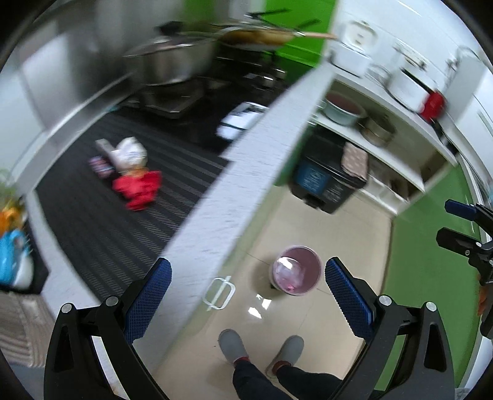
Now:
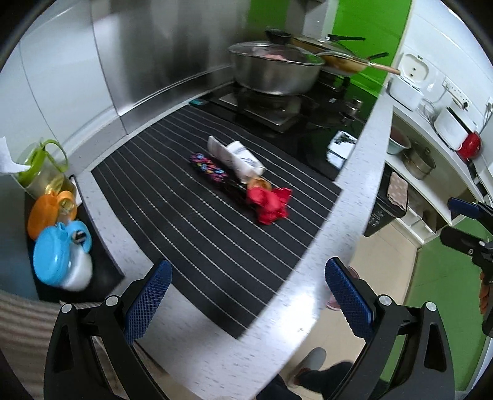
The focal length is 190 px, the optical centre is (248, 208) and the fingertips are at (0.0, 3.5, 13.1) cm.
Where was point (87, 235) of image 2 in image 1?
[27, 242]
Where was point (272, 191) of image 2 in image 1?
[138, 177]
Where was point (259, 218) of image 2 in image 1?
[128, 205]
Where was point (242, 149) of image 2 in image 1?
[133, 143]
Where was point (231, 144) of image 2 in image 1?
[122, 141]
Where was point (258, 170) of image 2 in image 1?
[133, 160]
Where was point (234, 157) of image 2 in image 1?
[110, 153]
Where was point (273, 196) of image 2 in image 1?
[136, 182]
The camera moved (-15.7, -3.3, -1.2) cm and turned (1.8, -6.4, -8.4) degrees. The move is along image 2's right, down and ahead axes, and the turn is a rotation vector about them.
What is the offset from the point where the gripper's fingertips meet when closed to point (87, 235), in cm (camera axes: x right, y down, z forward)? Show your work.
Match in image 1: (27, 242)
Lens distortion: too large to triangulate
Depth by eye ≈ 19.8 cm
Right of the camera ≈ -23.0 cm
Down from the camera ≈ 3.9 cm
From the fingertips = (right, down, depth) − fingertips = (-23.0, 3.9, 19.8) − (0.0, 3.5, 13.1) = (-23.0, 0.4, 6.7) cm
Between the fingers? no
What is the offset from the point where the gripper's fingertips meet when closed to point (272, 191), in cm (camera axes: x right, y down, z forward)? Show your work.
Match in image 1: (138, 177)
Lens distortion: too large to triangulate
Depth by eye ≈ 27.2 cm
Right of the camera = (x − centre x) × depth / focal length = (272 − 248) × 27.2 / 190 = 3.4 cm
Down from the camera = (y − centre y) × depth / focal length = (191 − 208) × 27.2 / 190 = -2.4 cm
From the fingertips = (right, down, depth) − fingertips = (3.4, -2.4, 27.2) − (0.0, 3.5, 13.1) = (3.4, -5.9, 14.1) cm
Between the fingers? no
